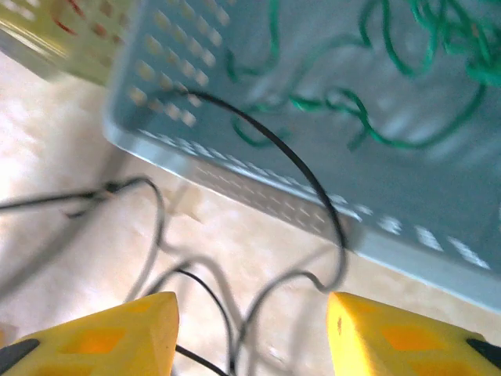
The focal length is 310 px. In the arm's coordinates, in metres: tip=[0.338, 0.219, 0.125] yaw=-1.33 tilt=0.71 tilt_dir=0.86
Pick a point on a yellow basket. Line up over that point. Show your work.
Yellow basket: pixel (73, 37)
Going straight down, the gripper lands at: (331, 265)
Error right in the picture ≈ -0.130 m
Error up in the picture ≈ 0.139 m
Picture right, in the arm's axes = (cos(yaw), sin(yaw)) = (cos(-1.33), sin(-1.33)) = (0.238, -0.971)
Picture up, in the arm's axes = (-sin(yaw), cos(yaw)) = (0.971, 0.238)
Move = error right · picture right + error up · picture up = -0.130 · (0.238, -0.971) + 0.139 · (0.971, 0.238) = (0.104, 0.159) m
Target = tip + move = (0.338, 0.219) + (0.104, 0.159) = (0.442, 0.378) m
Length of the move = √(0.104² + 0.159²) = 0.190 m
Lined up before moving (within 0.02 m)? 0.190 ≥ 0.02, so no
